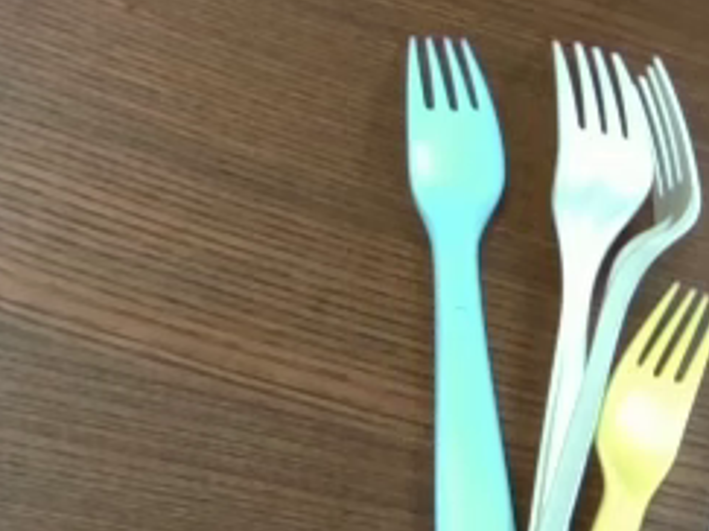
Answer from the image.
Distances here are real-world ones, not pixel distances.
pixel (538, 21) to pixel (637, 299) dist: 8.2 cm
depth reading for pixel (30, 71): 23.5 cm
pixel (74, 223) → pixel (30, 71) length: 3.9 cm
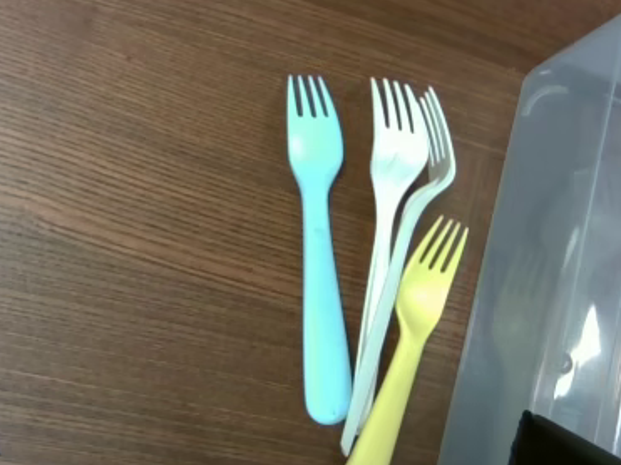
pixel (379, 34) to pixel (79, 337) dist: 20.0 cm
depth reading for pixel (613, 173): 31.1 cm
pixel (554, 81) → pixel (613, 173) length: 5.9 cm
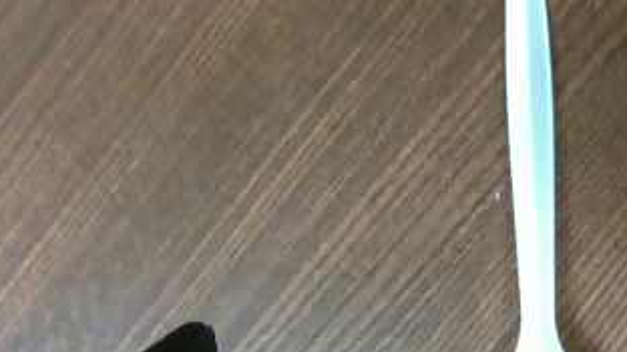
pixel (372, 290) to pixel (141, 256) dist: 7.5 cm
depth reading for pixel (107, 246): 21.6 cm
pixel (507, 163) → pixel (157, 294) length: 11.0 cm
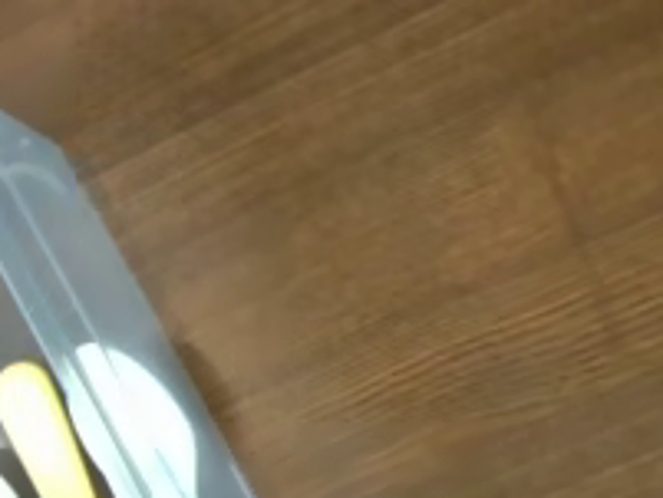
pixel (8, 186) to pixel (440, 202) dist: 15.1 cm
depth reading for pixel (625, 278): 34.8 cm
pixel (156, 357) → pixel (625, 278) length: 16.4 cm
